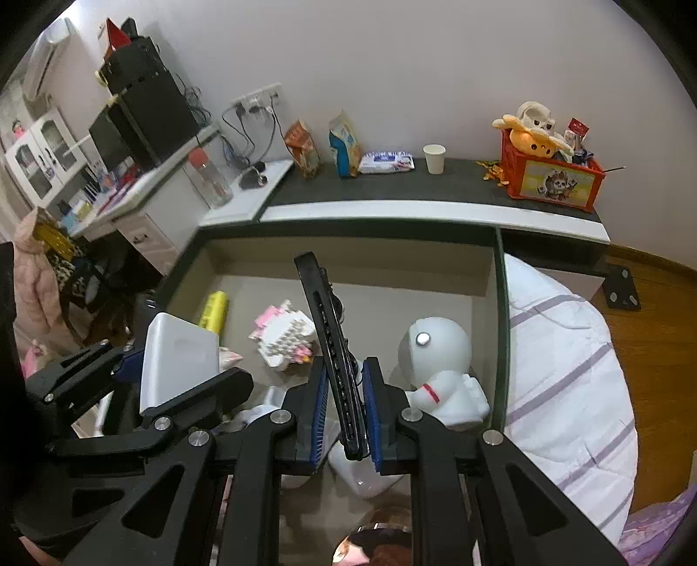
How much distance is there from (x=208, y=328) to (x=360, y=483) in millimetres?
174

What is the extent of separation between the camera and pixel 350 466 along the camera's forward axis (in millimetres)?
129

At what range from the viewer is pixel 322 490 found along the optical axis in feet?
0.456

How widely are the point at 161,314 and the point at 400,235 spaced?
160mm

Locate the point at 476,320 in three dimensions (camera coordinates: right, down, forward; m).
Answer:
(0.095, 0.016, 0.176)

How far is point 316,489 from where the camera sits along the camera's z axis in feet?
0.458

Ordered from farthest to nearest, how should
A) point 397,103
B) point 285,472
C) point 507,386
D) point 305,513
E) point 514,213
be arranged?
point 397,103 → point 514,213 → point 305,513 → point 507,386 → point 285,472

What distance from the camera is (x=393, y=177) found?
0.832 metres

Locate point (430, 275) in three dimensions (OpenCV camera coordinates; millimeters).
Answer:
(67, -18, 200)

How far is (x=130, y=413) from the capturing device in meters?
0.162

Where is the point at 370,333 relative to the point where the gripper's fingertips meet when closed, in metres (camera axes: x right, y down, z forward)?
(0.018, -0.011, 0.066)

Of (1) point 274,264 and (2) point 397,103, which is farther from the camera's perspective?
(2) point 397,103

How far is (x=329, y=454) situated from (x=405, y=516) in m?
0.061

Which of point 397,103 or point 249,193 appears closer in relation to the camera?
point 397,103

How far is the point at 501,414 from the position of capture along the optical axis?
9.6 centimetres

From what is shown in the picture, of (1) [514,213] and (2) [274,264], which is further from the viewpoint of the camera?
(1) [514,213]

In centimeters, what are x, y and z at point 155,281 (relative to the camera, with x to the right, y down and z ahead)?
(-126.5, -11.9, 148.6)

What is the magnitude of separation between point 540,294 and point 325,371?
18.0cm

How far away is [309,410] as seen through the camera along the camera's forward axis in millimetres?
81

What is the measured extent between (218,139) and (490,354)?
49.94 inches

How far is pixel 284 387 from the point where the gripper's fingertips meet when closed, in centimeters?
7.8

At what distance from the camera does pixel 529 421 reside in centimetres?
12.9

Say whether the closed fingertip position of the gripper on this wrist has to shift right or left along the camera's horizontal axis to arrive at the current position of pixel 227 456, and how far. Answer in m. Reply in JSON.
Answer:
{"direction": "left", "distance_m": 0.035}

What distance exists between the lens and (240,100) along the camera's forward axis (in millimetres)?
800

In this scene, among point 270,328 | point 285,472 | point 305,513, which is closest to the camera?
point 285,472

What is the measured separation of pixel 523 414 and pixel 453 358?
7.6 cm

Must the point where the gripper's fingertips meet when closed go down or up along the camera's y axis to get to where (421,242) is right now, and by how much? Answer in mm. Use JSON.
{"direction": "up", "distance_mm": 77}
